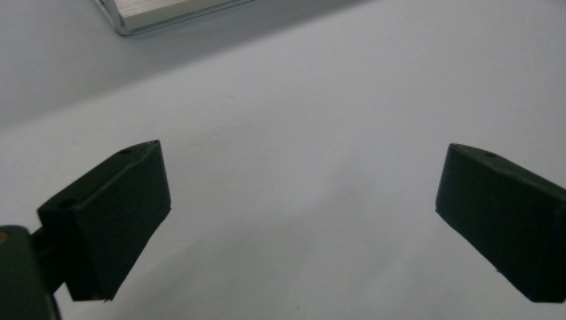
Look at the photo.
When the metal rail at (167,14) and the spot at pixel (503,26) are compared by camera distance, the farther is the spot at pixel (503,26).
The spot at pixel (3,100) sits sixteen centimetres from the camera.
The depth of the spot at pixel (443,90) is twenty centimetres.
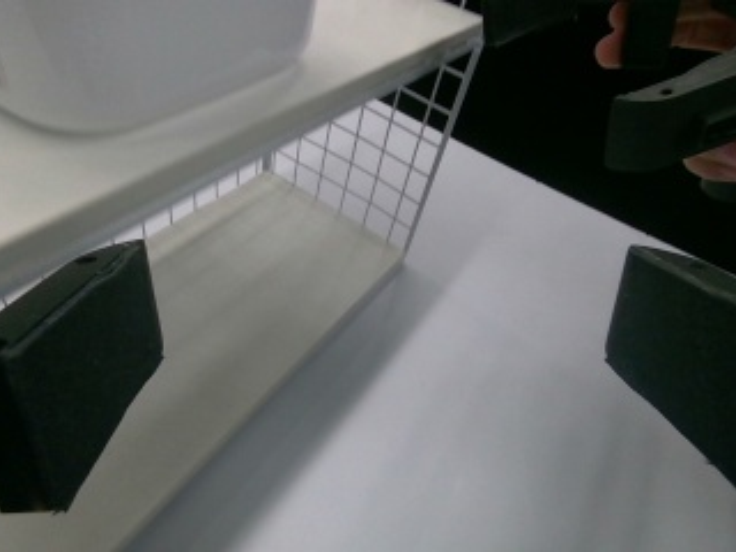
When the spot at pixel (610,520) and the tub at (127,56) are compared by camera distance, the farther is the spot at pixel (610,520).
The spot at pixel (442,336) sits thirty-eight centimetres from the camera.
The depth of the spot at pixel (507,373) is thirty-seven centimetres.
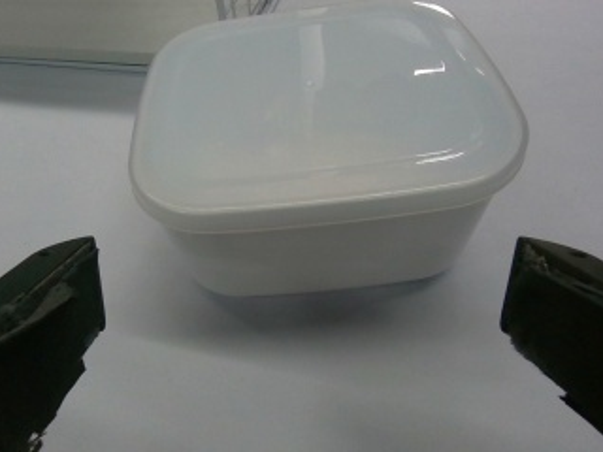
When the spot at pixel (147,29) and the spot at pixel (191,44) are compared by camera distance, the farther is the spot at pixel (147,29).
The container at (326,142) sits thirteen centimetres from the camera.
The depth of the spot at pixel (530,403) is fourteen centimetres.
